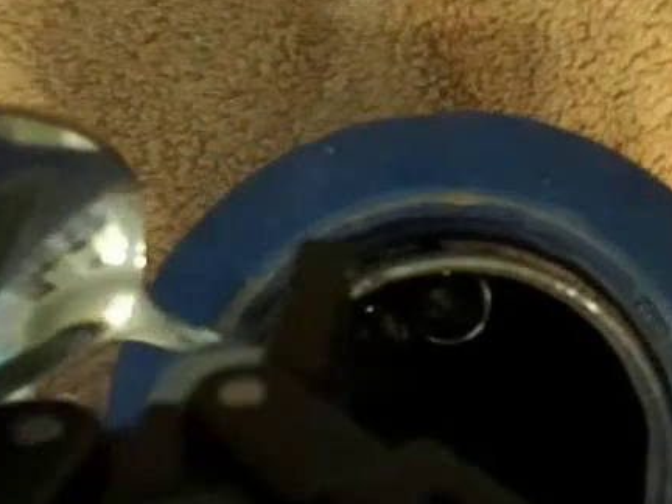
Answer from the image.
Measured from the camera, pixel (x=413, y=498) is 93 mm away.
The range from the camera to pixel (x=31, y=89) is 266 mm.
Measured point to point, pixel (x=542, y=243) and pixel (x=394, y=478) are 97 mm apart.
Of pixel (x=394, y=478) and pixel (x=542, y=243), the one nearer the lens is pixel (x=394, y=478).
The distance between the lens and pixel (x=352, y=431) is 108 mm.
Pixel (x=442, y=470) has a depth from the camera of 96 mm.
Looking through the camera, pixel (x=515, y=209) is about 183 mm away.
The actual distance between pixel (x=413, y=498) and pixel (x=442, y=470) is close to 5 mm.
